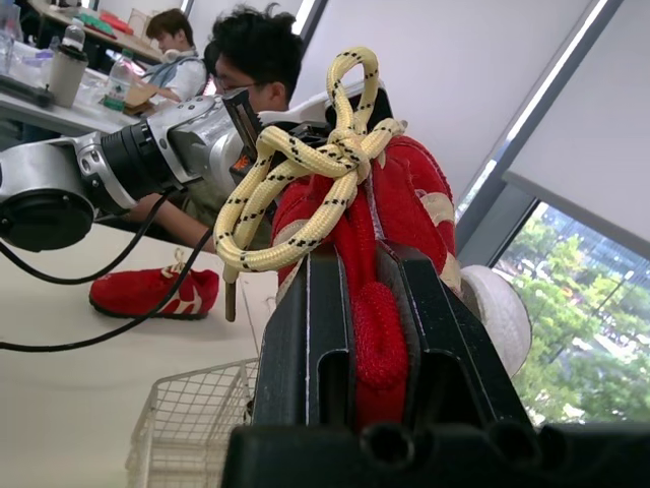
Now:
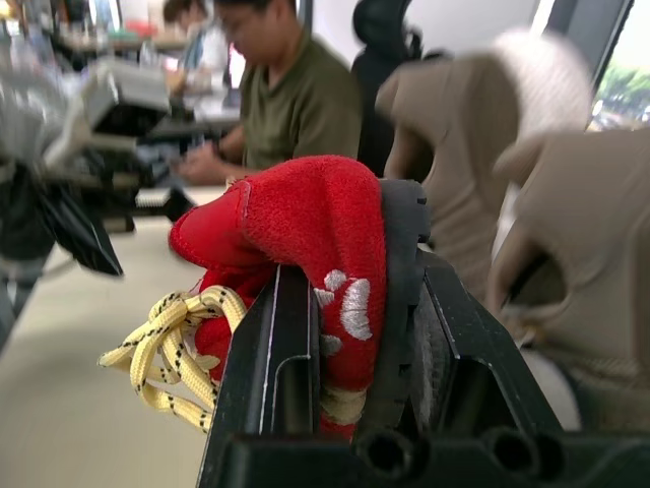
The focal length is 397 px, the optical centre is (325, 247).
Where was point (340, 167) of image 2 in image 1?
moved
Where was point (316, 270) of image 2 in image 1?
moved
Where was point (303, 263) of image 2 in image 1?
moved
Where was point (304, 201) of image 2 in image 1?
moved
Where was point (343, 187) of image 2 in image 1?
moved
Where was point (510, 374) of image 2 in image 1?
on the gripper
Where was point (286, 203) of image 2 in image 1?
moved
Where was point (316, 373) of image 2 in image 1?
on the gripper
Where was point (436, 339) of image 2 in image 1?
on the gripper
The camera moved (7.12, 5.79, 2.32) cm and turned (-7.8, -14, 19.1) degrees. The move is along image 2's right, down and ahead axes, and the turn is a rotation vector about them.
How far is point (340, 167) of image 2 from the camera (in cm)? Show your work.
Same point in image 1: it moved, so can't triangulate
Depth ≈ 7.9 cm
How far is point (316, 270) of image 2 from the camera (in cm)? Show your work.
Same point in image 1: it moved, so can't triangulate
Depth ≈ 7.1 cm
